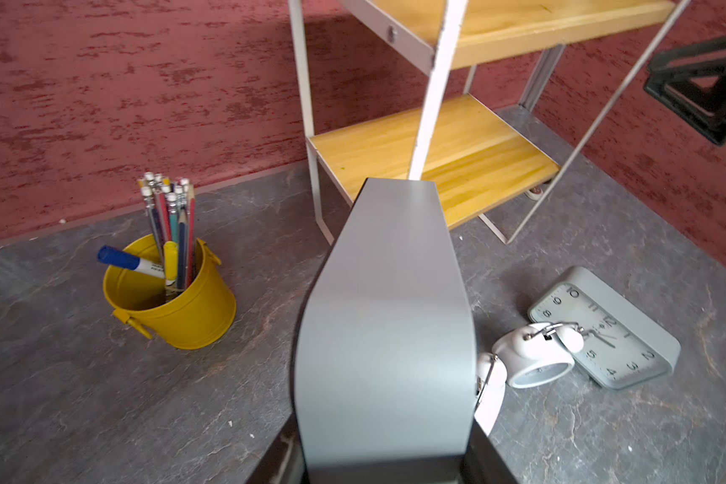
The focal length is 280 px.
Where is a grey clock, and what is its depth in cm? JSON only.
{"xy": [629, 353], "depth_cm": 35.8}
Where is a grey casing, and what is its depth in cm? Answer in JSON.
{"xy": [578, 276], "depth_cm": 37.2}
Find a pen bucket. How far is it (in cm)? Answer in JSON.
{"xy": [190, 320], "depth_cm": 32.0}
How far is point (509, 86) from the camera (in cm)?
79.2
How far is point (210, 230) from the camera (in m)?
0.467
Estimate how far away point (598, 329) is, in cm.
37.5
